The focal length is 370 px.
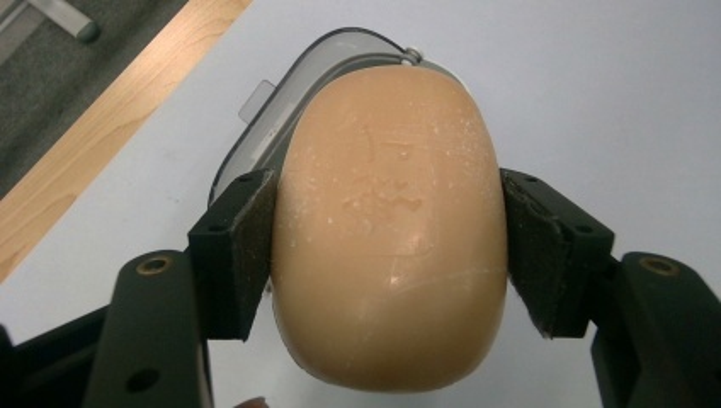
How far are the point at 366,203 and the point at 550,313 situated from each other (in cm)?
4.6

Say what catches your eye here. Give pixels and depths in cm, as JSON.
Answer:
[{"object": "dish", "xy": [281, 109], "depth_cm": 16.9}]

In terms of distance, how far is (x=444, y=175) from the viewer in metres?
0.09

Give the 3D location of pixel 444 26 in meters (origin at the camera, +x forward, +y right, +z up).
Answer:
(0.230, 0.052, 0.111)

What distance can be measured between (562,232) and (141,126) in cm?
24.5

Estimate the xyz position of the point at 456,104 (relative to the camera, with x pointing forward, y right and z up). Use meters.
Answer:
(0.100, 0.026, 0.027)

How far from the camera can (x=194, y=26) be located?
27.5 cm

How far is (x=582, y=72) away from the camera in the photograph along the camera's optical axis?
0.21 metres

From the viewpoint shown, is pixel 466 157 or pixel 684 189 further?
pixel 684 189

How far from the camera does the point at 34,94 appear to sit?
100.4 cm

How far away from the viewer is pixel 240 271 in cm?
7.8

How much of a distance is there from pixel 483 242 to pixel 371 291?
2.9cm

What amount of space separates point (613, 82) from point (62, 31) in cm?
137.6

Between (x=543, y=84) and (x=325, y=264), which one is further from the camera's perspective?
(x=543, y=84)

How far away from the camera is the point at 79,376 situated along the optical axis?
66 mm

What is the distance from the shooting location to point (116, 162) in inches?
8.97

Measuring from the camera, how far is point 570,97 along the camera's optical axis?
0.688 feet

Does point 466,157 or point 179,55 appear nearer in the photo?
point 466,157
